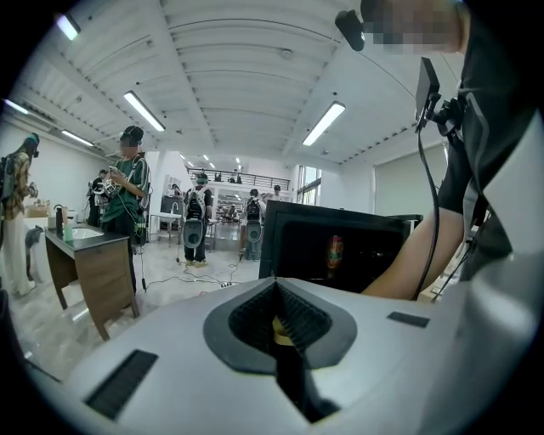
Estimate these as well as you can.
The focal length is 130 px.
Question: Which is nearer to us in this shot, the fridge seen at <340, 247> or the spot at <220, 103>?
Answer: The fridge seen at <340, 247>

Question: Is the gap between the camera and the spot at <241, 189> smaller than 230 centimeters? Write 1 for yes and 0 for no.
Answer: 0

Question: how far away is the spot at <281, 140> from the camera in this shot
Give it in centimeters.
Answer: ~272 centimeters

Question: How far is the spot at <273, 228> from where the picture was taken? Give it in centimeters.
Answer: ~22 centimeters

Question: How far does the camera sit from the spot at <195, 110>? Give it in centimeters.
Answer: ~165 centimeters

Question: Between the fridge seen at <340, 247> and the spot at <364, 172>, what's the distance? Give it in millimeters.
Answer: ~3216 millimeters

